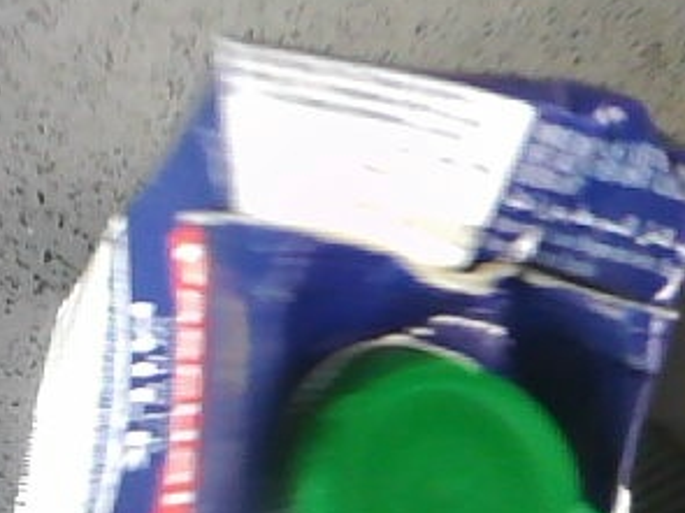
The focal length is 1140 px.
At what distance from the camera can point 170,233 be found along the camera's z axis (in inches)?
5.36

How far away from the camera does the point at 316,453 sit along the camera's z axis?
12.8cm

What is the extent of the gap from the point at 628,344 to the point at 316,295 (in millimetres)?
37

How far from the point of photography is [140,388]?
13.9 cm

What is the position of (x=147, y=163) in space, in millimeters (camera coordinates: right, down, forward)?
(-59, -28, 343)

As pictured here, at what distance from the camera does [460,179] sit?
134 millimetres

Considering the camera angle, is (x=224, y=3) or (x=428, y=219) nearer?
(x=428, y=219)

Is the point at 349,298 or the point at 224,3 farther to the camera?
the point at 224,3

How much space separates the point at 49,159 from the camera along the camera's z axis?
1.092 feet

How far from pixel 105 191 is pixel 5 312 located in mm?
46

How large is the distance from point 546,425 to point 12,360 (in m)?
0.221

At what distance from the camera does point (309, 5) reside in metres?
0.369

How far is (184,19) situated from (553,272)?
0.798 feet

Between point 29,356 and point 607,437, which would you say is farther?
point 29,356

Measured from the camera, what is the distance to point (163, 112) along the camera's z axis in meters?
0.347

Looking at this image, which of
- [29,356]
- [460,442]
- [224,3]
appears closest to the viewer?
[460,442]

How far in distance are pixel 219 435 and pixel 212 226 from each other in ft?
0.083

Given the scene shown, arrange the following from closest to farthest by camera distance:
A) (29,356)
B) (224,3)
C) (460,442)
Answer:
1. (460,442)
2. (29,356)
3. (224,3)

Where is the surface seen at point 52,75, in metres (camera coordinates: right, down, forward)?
(-0.087, -0.054, 0.338)

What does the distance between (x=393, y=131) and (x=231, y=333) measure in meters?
0.031

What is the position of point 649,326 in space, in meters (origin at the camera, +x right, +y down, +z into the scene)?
(0.036, 0.008, 0.134)

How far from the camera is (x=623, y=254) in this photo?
13.4 cm

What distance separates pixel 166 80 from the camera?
1.144ft
